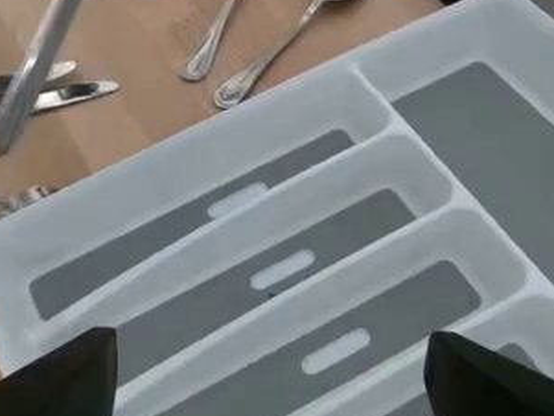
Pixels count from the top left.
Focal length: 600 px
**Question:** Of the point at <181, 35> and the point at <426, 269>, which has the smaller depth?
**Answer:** The point at <426, 269> is the nearer one.

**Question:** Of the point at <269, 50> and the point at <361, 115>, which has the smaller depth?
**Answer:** The point at <361, 115> is the nearer one.

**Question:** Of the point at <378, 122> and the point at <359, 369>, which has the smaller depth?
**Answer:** The point at <359, 369> is the nearer one.

